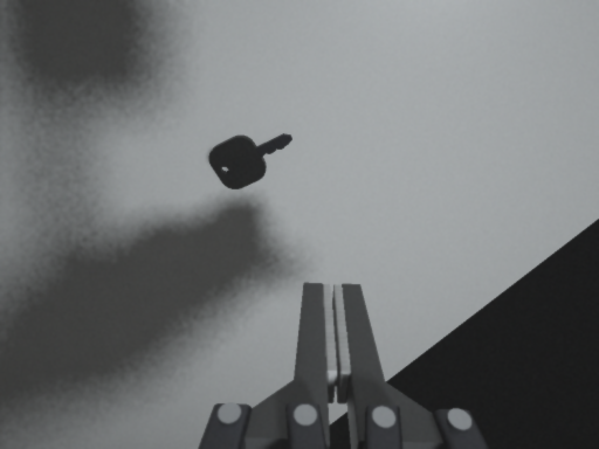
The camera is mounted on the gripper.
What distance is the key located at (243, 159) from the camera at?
~22.0 cm

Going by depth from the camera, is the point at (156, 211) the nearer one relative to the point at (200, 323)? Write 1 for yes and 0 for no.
1

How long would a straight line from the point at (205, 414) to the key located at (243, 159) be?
~22.9 cm

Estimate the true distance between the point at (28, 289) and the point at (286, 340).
~17.3 cm

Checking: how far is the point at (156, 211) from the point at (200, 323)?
~8.9 cm

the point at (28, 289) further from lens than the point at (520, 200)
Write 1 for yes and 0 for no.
1

